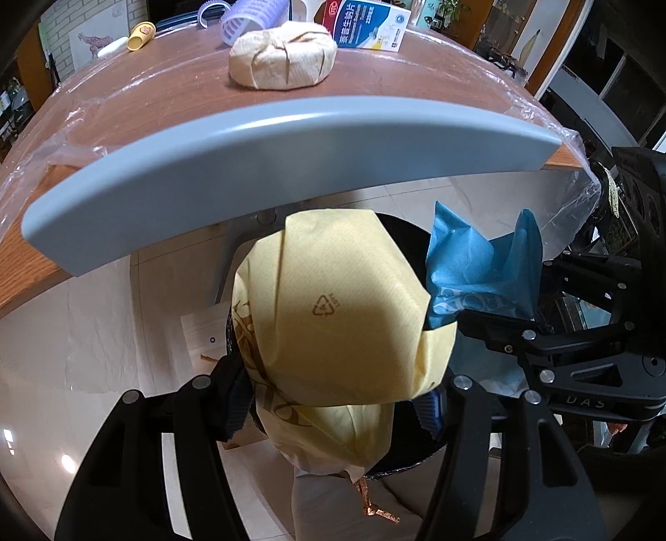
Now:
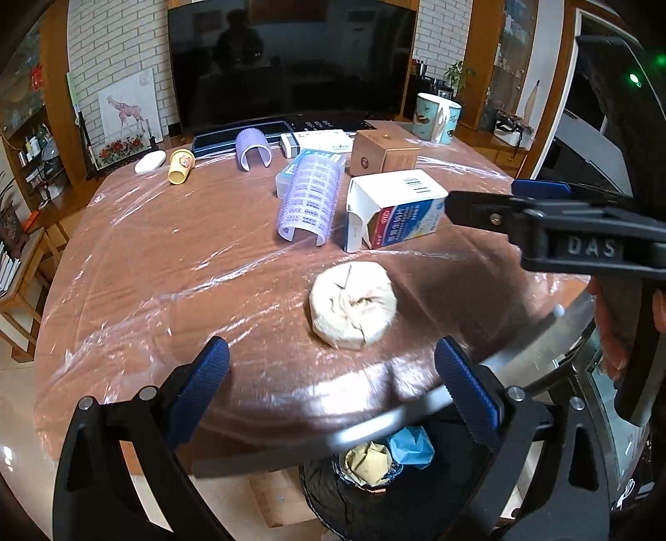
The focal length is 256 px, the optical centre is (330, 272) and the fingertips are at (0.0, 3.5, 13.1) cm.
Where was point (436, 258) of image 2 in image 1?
[398, 62]
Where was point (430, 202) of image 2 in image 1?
[388, 10]
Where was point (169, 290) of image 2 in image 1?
[97, 99]
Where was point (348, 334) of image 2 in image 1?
[267, 54]
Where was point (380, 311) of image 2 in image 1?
[314, 44]
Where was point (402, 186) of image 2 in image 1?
out of view
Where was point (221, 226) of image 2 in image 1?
[167, 56]
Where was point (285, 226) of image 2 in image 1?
[225, 21]
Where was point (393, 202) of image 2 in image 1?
out of view
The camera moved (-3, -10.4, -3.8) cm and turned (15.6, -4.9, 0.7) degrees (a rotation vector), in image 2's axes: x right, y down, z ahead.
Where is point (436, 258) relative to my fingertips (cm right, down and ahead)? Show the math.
In image 1: (398, 62)
Lens distortion: too large to triangulate
Depth: about 21.0 cm
Right of the camera: about 9.3 cm
Down from the camera: about -1.2 cm
Offset = (right, down, depth) - fingertips = (9.3, -1.2, 21.0) - (0.0, 3.5, 13.1) = (9.3, -4.7, 7.9) cm
Between the fingers? no
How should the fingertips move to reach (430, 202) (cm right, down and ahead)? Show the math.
In image 1: (388, 10)
Lens distortion: too large to triangulate
Depth: about 19.4 cm
Right of the camera: about 8.2 cm
Down from the camera: about -5.7 cm
Offset = (right, down, depth) - fingertips = (8.2, -5.7, 19.4) - (0.0, 3.5, 13.1) = (8.2, -9.2, 6.3) cm
Between the fingers? no
